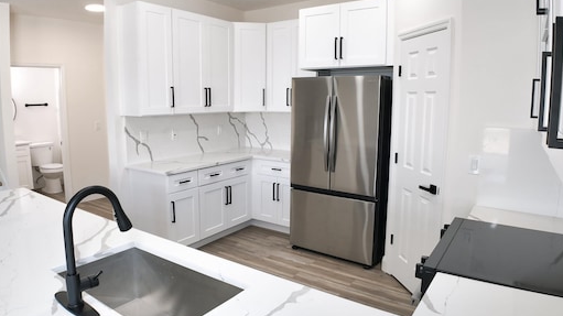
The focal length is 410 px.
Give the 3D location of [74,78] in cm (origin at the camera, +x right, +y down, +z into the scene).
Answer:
(-295, -113, 581)

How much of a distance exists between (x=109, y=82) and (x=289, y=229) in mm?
2428

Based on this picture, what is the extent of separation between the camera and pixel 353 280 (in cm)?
350

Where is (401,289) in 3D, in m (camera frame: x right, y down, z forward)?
(0.96, 1.05, 3.33)

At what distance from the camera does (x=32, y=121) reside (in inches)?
264

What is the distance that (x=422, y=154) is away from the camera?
10.1ft

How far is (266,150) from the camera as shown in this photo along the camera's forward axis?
520cm

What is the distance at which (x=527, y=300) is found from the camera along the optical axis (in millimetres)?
1381

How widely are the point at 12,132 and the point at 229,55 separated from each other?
281 cm

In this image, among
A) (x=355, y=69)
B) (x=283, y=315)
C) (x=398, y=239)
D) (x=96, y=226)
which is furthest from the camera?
(x=355, y=69)

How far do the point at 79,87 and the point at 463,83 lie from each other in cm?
523

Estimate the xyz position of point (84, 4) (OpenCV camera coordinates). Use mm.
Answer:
(-2306, -1790, 4765)

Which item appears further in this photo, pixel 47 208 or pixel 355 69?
pixel 355 69

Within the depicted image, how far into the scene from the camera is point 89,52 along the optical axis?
593cm

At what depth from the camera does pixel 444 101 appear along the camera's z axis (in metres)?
2.77

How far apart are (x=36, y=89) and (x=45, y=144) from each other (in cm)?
96

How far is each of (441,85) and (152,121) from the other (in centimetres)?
285

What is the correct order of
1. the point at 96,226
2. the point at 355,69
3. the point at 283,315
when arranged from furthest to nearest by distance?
the point at 355,69 → the point at 96,226 → the point at 283,315

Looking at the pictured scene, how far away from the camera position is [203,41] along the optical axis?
429 centimetres

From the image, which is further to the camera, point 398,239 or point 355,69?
point 355,69

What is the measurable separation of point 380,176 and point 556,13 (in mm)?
2613

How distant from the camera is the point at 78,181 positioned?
5998 millimetres
